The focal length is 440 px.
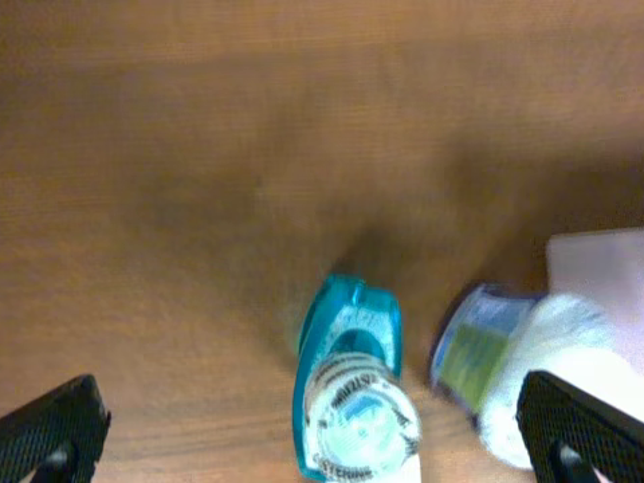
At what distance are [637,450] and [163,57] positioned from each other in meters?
0.33

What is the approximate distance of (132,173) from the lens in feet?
0.97

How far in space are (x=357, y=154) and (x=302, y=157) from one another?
38mm

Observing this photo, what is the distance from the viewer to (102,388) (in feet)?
0.95

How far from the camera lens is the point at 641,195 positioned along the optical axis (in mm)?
303

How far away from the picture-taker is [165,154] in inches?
11.74

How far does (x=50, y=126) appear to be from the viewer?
0.30 meters

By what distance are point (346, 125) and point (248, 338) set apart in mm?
160

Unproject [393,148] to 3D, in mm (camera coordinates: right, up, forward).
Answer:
(49, 64, 301)

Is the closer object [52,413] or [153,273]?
[52,413]

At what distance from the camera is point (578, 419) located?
0.07 meters

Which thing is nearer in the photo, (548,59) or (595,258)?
(595,258)

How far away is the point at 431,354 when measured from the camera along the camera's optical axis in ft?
0.97

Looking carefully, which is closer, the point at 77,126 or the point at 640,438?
the point at 640,438

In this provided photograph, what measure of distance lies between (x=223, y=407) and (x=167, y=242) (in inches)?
4.63

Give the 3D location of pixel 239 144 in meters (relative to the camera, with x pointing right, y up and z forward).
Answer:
(-0.057, 0.067, 0.300)

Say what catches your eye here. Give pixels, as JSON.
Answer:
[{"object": "teal mouthwash bottle", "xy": [348, 383]}, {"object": "clear pump bottle", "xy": [361, 419]}]

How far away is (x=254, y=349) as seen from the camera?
0.960ft
